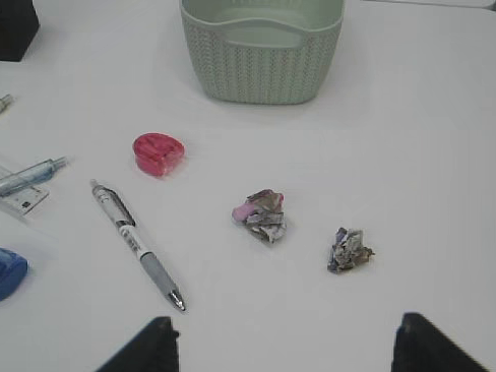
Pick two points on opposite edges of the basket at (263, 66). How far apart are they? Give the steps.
Actual size ~ 13.5 cm
Edge pixels: (189, 52), (334, 52)
Apparent size = 334 - 189 = 145 px
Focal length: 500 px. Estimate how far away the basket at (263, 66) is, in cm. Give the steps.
Depth = focal length * actual size / apparent size = 500 * 13.5 / 145 = 46.6 cm
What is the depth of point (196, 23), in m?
0.434
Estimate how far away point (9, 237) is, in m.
0.390
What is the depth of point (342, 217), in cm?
42.9
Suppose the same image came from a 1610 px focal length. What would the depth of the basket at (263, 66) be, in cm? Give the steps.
Depth = focal length * actual size / apparent size = 1610 * 13.5 / 145 = 149.9 cm
